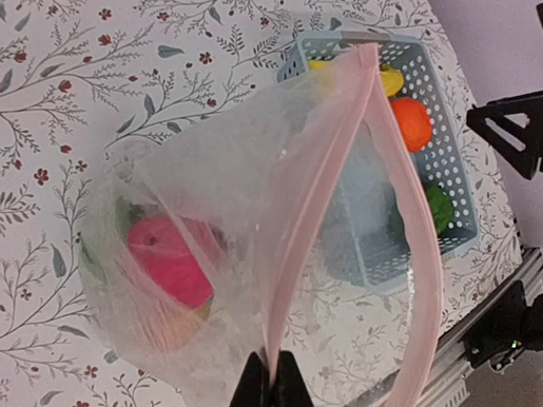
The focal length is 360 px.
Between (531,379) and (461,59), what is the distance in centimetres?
70.6

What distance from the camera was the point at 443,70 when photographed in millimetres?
574

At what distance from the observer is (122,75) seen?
0.37 meters

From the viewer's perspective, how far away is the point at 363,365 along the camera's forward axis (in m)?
0.42

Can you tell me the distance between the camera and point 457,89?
0.58m

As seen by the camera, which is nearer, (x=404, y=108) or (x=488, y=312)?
(x=404, y=108)

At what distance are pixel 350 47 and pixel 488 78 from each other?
0.40 m

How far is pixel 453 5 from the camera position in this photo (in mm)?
603

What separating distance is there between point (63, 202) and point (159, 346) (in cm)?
17.8

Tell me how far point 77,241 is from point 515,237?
72.1cm

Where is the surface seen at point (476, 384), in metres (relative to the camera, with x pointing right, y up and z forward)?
(0.353, -0.319, 0.503)

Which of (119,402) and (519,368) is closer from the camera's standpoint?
(119,402)

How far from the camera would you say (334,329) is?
41.7 cm

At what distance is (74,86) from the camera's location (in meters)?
0.35

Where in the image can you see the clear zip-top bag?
(220, 177)

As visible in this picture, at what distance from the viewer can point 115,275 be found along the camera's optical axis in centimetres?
33.8

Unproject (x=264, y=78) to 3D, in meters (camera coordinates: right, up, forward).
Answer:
(-0.009, 0.157, 0.434)

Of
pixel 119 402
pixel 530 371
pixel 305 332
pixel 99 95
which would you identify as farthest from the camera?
pixel 530 371
